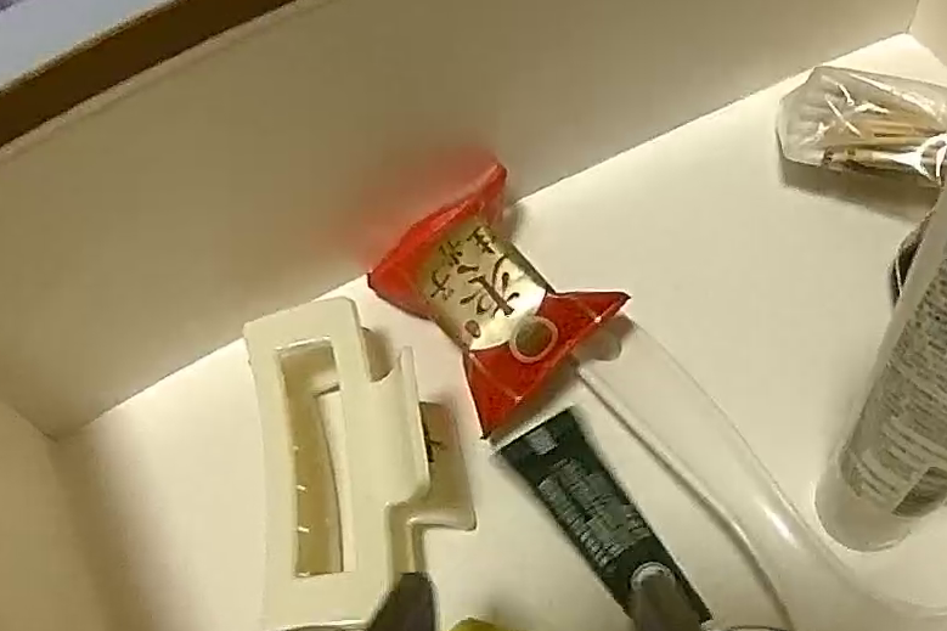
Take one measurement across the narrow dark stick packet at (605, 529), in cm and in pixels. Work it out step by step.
Physical size ≈ 2.0 cm
Edge pixels: (574, 550), (639, 507)
Apparent size = √((639 - 574)² + (550 - 507)²) = 78 px
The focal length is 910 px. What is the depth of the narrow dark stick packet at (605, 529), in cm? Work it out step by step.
Distance = focal length × physical size / apparent size = 910 × 2.0 / 78 = 23.3 cm
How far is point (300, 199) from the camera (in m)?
0.225
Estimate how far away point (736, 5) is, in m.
0.251
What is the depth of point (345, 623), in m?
0.193
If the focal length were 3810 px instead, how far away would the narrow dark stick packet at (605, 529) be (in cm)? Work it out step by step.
Distance = focal length × physical size / apparent size = 3810 × 2.0 / 78 = 97.7 cm
